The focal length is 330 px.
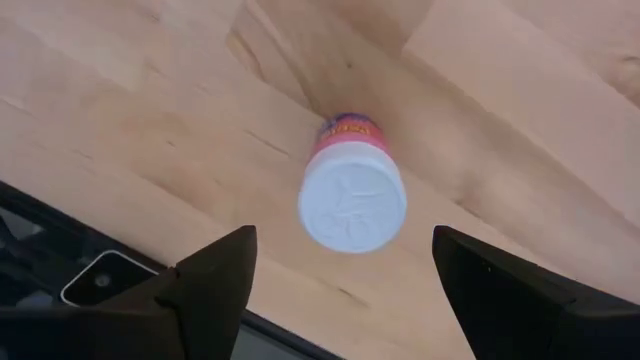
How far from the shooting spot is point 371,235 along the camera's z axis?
113 mm

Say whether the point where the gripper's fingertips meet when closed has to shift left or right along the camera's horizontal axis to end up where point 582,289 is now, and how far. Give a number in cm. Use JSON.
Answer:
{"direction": "right", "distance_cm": 4.3}

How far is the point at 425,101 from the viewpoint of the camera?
0.169m

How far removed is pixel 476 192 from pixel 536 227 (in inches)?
1.76

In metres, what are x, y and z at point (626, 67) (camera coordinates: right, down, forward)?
(0.149, -0.055, 0.155)

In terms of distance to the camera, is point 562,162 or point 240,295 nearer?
point 240,295

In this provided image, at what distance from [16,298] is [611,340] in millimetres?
263

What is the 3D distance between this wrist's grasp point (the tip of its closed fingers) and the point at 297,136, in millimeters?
88

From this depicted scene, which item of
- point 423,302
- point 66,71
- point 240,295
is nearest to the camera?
point 240,295

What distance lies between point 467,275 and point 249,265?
6.1 centimetres

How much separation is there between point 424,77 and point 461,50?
0.068ft

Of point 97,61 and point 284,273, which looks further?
point 284,273

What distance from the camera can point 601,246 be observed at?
0.194 metres

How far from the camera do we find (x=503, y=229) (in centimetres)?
19.5

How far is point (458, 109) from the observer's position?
0.556ft

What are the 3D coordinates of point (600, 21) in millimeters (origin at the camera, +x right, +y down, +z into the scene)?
(130, -74, 149)

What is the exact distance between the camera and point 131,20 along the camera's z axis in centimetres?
16.6

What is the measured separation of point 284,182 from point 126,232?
0.118 m

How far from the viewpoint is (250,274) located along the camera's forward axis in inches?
3.85

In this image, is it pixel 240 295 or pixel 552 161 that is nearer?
pixel 240 295

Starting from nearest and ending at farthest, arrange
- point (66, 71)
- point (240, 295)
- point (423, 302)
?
point (240, 295) → point (66, 71) → point (423, 302)

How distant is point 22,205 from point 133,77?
0.128 meters

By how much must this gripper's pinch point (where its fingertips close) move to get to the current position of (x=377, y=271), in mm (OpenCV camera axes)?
(29, 41, 106)

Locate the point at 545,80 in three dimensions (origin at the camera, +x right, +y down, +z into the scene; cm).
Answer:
(11.4, -5.1, 16.0)

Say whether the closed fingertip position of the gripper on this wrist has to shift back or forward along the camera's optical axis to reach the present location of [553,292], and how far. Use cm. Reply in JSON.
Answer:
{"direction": "back", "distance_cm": 4.6}

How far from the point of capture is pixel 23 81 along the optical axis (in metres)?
0.184

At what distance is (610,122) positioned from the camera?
0.544ft
